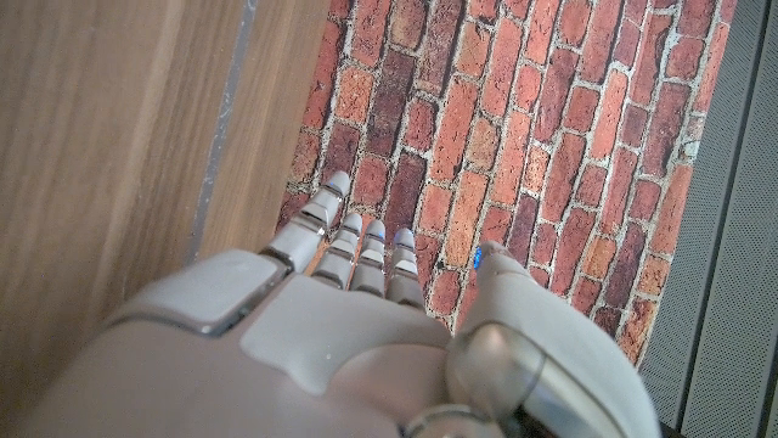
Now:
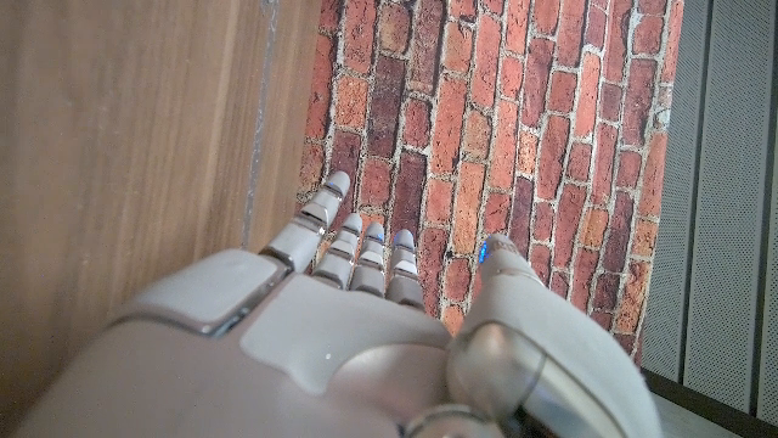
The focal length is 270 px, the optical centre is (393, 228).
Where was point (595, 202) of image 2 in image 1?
[603, 231]
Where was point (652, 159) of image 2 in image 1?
[672, 193]
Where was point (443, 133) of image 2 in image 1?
[447, 138]
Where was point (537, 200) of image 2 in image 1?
[541, 220]
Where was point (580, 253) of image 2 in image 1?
[581, 282]
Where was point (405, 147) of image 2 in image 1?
[405, 149]
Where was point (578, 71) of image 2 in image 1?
[601, 88]
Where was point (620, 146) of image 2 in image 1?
[638, 174]
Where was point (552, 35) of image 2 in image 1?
[578, 48]
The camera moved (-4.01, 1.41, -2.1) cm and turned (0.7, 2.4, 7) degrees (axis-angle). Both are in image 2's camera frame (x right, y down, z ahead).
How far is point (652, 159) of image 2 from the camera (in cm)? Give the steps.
In image 1: (672, 193)
Lens distortion: small
Corrected for the turn = (672, 193) rotated by (-0.7, -2.4, -7) degrees = (643, 166)
Shift in x = 643 - 652 = -9 px, too small to triangulate
Depth ≈ 64.9 cm
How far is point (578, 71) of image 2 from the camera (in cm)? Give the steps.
In image 1: (601, 88)
Lens distortion: small, but non-square pixels can throw off triangulation
Depth ≈ 62.3 cm
